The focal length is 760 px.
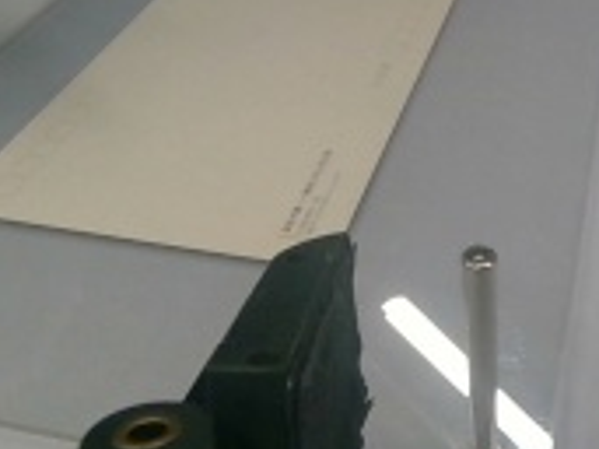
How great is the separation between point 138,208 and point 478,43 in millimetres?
144

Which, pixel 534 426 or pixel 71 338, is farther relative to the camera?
pixel 71 338

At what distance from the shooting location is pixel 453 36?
30.5 cm

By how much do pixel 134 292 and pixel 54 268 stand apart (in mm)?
29

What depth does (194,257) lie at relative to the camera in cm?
23.7

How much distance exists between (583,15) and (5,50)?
9.42 inches

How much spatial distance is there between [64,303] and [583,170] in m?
0.162

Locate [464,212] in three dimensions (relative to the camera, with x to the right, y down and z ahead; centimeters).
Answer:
(5.1, -0.4, 23.1)

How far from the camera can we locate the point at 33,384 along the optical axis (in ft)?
0.700

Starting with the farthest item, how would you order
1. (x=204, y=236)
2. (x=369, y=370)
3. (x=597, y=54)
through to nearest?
(x=597, y=54)
(x=204, y=236)
(x=369, y=370)

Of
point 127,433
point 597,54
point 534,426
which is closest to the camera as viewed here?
point 127,433

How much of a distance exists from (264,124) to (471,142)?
0.074 meters

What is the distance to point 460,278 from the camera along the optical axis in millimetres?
212

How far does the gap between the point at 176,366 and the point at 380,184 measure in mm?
86

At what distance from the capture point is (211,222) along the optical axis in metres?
0.246

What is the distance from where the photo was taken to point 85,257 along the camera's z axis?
0.245m

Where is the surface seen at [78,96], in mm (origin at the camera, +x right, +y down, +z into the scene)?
(-81, -48, 310)

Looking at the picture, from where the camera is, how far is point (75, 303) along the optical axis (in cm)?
23.2

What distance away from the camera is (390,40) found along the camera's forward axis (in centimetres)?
30.9

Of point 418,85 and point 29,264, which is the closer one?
point 29,264

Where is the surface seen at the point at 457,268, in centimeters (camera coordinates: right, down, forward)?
(4.5, 1.3, 21.5)

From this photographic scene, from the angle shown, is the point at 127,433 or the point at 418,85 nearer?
the point at 127,433

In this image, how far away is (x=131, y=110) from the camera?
0.299m
